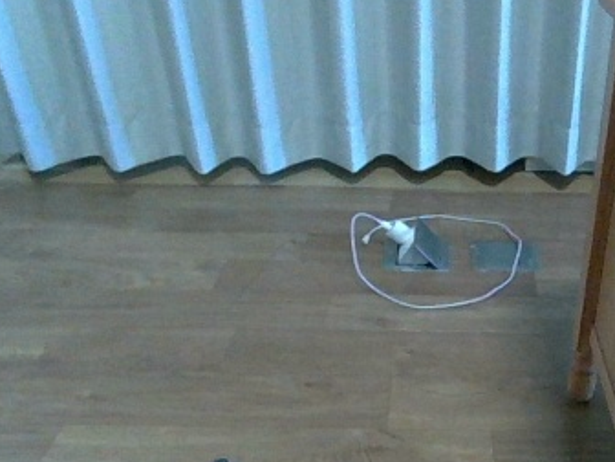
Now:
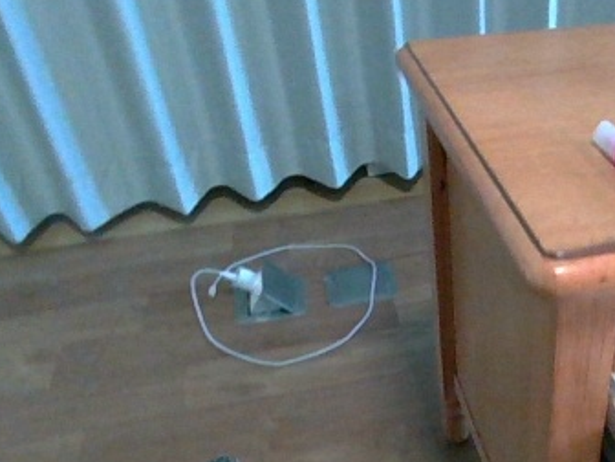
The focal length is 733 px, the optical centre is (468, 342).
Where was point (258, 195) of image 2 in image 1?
[421, 166]
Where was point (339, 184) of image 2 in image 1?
[498, 169]
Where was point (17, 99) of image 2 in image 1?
[232, 44]
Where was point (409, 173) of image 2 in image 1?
[566, 169]
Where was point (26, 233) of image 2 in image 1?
[212, 168]
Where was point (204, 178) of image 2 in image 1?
[375, 144]
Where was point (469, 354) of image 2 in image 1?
out of view
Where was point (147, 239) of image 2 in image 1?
[314, 190]
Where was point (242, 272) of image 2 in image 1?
[398, 224]
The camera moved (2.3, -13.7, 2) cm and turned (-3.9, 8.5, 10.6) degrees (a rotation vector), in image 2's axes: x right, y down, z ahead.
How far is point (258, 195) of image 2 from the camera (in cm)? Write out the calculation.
Same point in image 1: (421, 166)
Lens distortion: small
With the camera's turn undone = (421, 166) rotated by (3.9, -8.5, -10.6) degrees = (270, 130)
Parallax in y = 130 − 195 = -65 px
Pixels from centre = 130 − 342 = -212 px
Depth = (focal length × move down − pixels from centre × move ahead) ÷ parallax = (733 × (-13.7) − (-212) × 2) ÷ (-65) = (-10042.1 − (-424)) ÷ (-65) = -9618.1 ÷ (-65) = 148.0 cm
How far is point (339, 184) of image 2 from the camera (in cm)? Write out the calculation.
Same point in image 1: (498, 169)
Lens distortion: small
With the camera's turn undone = (498, 169) rotated by (3.9, -8.5, -10.6) degrees = (351, 121)
Parallax in y = 121 − 184 = -63 px
Pixels from centre = 121 − 342 = -221 px
Depth = (focal length × move down − pixels from centre × move ahead) ÷ parallax = (733 × (-13.7) − (-221) × 2) ÷ (-63) = (-10042.1 − (-442)) ÷ (-63) = -9600.1 ÷ (-63) = 152.4 cm
